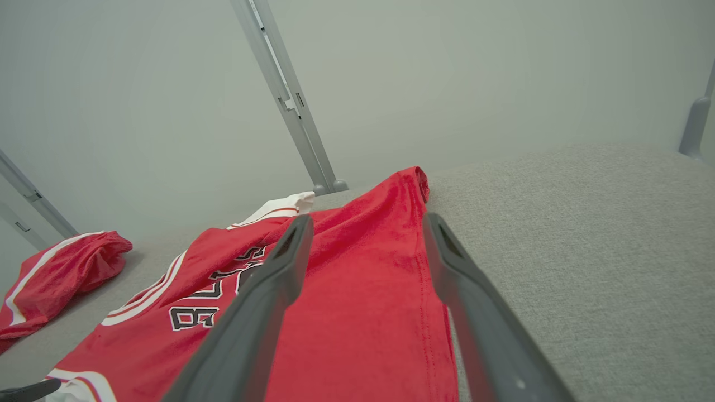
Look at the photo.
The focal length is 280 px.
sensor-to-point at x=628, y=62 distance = 0.587m
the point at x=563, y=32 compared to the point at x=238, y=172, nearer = the point at x=563, y=32
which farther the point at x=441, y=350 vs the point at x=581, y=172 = the point at x=581, y=172
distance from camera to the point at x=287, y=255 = 0.087m
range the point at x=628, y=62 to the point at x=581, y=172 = 0.500m
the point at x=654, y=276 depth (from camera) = 0.200m
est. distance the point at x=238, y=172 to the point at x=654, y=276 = 0.892m
